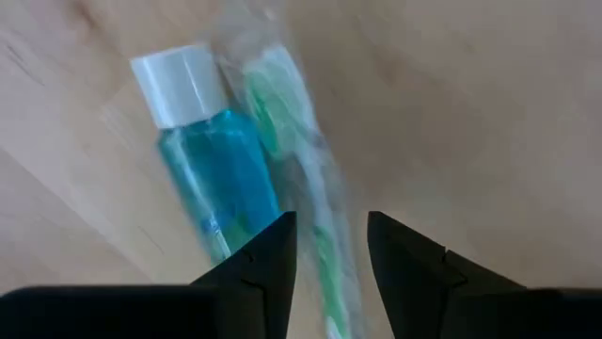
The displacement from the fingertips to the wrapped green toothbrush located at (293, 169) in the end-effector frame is 1.4cm to the left, 1.5cm up and 1.6cm forward.
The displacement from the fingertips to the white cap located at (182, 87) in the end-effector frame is 5.0cm to the left, 4.7cm up and 0.8cm forward.
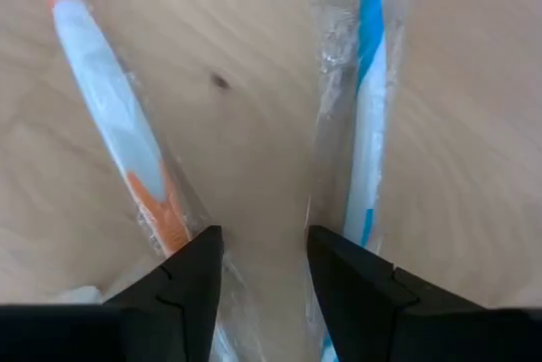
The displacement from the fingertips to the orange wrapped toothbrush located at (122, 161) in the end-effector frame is 4.6cm to the left, 2.5cm up and 0.5cm forward.
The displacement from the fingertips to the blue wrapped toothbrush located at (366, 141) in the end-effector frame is 3.1cm to the right, 3.2cm up and 0.3cm forward.
